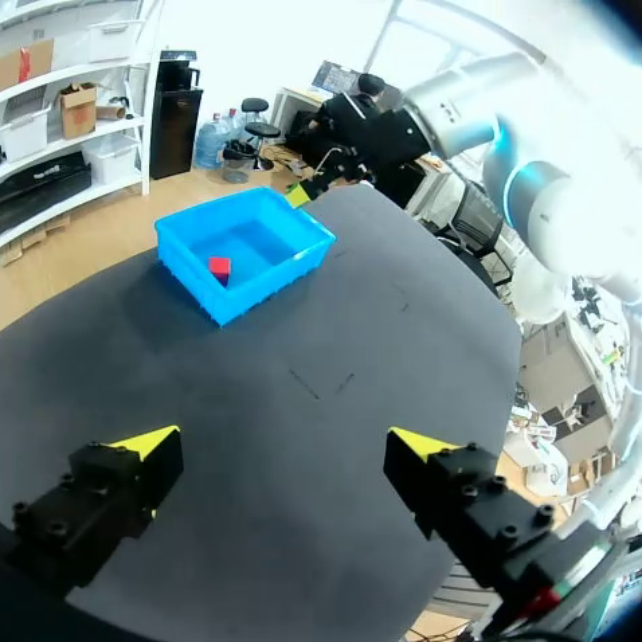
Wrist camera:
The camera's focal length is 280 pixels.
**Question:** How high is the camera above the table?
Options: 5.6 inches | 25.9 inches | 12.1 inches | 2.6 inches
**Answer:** 12.1 inches

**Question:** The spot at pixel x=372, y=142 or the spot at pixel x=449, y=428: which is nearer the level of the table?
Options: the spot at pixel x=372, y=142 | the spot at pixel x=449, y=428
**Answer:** the spot at pixel x=449, y=428

